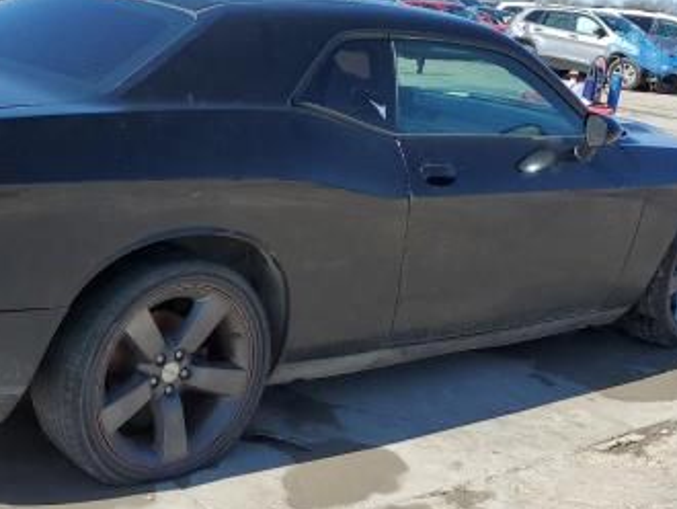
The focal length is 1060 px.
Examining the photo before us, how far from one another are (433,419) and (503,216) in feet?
2.70

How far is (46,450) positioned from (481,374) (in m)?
2.08

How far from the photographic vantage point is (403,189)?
3678mm

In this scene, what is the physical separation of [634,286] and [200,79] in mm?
2599

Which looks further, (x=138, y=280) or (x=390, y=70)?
(x=390, y=70)

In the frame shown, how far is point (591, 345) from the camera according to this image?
542 cm

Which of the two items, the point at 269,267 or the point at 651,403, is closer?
the point at 269,267

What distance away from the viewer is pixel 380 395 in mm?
4304

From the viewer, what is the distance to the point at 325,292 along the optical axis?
3541 mm

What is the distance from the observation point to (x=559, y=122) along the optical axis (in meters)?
4.51

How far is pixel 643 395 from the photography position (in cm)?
484

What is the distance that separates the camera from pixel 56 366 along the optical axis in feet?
9.81

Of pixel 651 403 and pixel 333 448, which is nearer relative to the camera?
pixel 333 448

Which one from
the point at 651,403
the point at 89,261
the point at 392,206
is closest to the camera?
the point at 89,261

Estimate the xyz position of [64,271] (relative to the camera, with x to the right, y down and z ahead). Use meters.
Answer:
(-0.75, 0.05, 2.84)

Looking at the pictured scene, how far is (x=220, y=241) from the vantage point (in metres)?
3.27

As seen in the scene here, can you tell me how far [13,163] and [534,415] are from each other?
99.3 inches

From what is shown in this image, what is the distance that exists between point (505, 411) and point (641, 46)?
22269 millimetres

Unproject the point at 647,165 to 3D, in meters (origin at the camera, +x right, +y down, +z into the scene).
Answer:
(1.35, -0.39, 4.86)

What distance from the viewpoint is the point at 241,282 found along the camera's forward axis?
3272 mm

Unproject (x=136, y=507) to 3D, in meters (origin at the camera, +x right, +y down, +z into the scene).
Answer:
(-0.61, 0.76, 3.14)

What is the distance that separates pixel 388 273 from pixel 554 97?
4.24 ft

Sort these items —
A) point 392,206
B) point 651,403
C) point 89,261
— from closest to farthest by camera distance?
point 89,261 < point 392,206 < point 651,403
